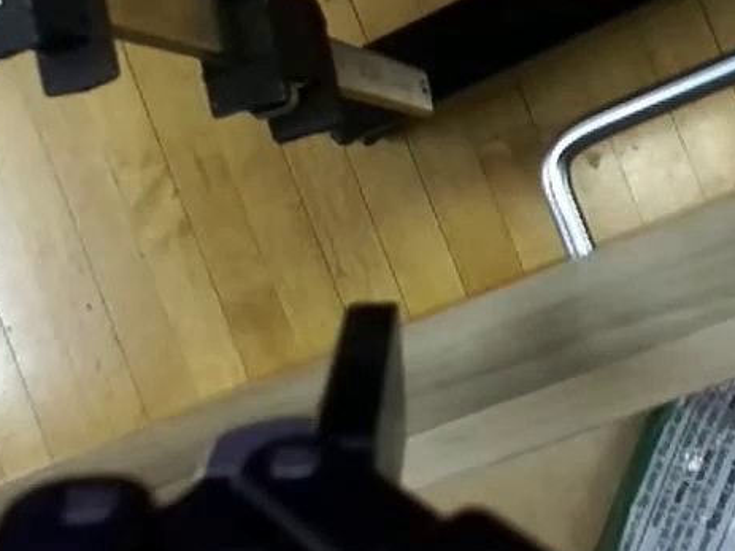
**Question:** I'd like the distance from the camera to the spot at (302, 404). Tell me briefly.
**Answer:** The camera sees the spot at (302, 404) at a depth of 22.8 centimetres.

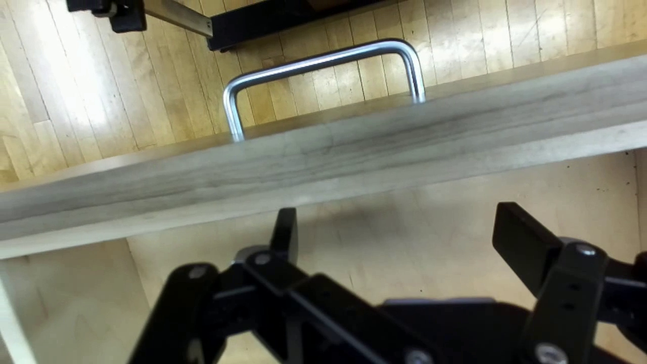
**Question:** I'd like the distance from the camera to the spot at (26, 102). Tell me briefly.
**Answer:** The camera sees the spot at (26, 102) at a depth of 101.1 centimetres.

